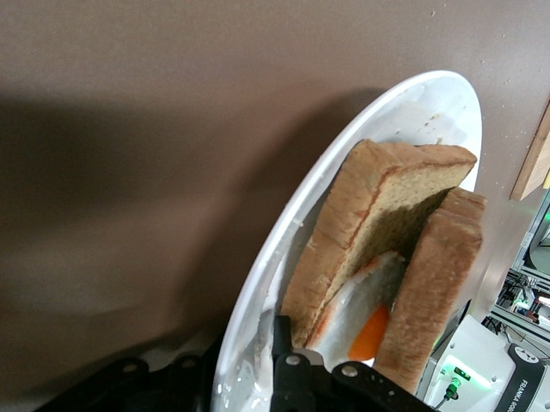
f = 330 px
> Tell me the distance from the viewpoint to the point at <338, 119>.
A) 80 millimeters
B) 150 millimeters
B
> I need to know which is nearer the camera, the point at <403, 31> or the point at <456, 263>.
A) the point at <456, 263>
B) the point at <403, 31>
A
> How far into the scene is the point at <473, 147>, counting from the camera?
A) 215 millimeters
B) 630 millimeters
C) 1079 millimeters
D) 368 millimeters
A
